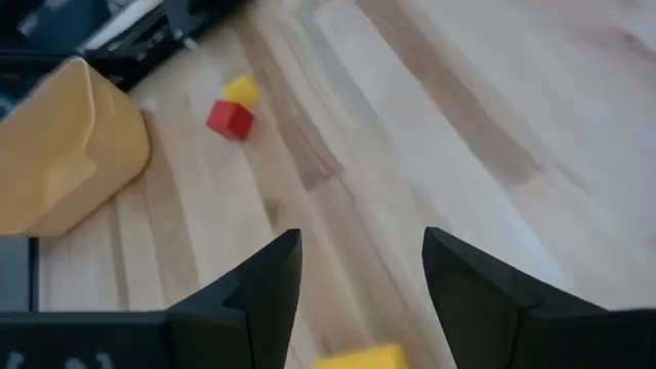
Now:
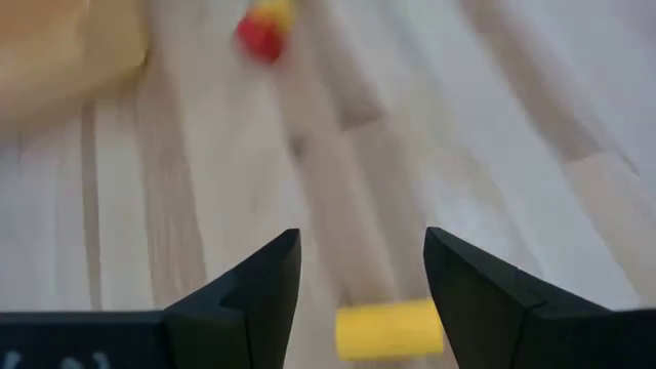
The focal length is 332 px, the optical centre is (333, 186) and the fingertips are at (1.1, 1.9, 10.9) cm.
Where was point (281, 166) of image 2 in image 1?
[262, 230]
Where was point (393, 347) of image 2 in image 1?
out of view
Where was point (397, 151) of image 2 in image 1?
[355, 201]
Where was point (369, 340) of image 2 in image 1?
out of view
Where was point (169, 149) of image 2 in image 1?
[174, 225]
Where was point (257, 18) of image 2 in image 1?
[225, 98]
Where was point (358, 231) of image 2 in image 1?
[330, 281]
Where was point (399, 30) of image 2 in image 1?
[346, 85]
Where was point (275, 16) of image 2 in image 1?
[240, 94]
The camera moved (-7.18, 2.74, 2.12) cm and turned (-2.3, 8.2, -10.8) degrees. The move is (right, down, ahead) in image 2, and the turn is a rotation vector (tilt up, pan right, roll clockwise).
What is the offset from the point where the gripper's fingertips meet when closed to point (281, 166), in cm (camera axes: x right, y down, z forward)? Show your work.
Match in image 1: (262, 230)
Lens distortion: small
Without the rotation = (262, 230) rotated by (2.3, -8.2, 10.8) degrees = (205, 199)
Parallax in x = 205 − 281 = -76 px
Pixels from centre = 205 − 333 = -128 px
Depth = (focal length × move right − pixels from centre × move ahead) / parallax = (332 × (-7.18) − (-128) × 2.12) / (-76) = (-2383.76 − (-271.36)) / (-76) = -2112.4 / (-76) = 27.8 cm
Right of the camera = (x − centre x) × depth / focal length = (281 − 333) × 27.8 / 332 = -4.4 cm
Down from the camera = (y − centre y) × depth / focal length = (166 − 186) × 27.8 / 332 = -1.7 cm
Offset = (right, down, depth) − fingertips = (-4.4, -1.7, 27.8) − (1.1, 1.9, 10.9) = (-5.5, -3.6, 16.9) cm
Between the fingers? no
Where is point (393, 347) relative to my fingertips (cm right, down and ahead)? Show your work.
Match in image 1: out of view, so can't triangulate
Depth by eye ≈ 18.6 cm
Right of the camera = (x − centre x) × depth / focal length = (393 − 333) × 18.6 / 332 = 3.4 cm
Down from the camera = (y − centre y) × depth / focal length = (347 − 186) × 18.6 / 332 = 9.0 cm
Offset = (right, down, depth) − fingertips = (3.4, 9.0, 18.6) − (1.1, 1.9, 10.9) = (2.3, 7.1, 7.7) cm
Between the fingers? no
